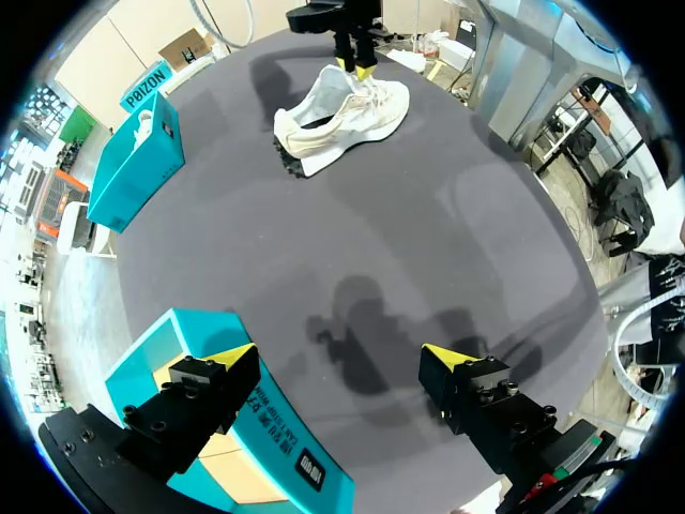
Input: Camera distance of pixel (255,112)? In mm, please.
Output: 438 mm
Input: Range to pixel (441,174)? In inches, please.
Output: 13.7 in
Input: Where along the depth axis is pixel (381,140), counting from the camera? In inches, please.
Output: 14.8 in
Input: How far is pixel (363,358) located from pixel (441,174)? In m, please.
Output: 0.328 m
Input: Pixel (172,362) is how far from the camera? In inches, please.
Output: 12.3 in
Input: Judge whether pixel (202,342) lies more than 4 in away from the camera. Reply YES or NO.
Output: YES
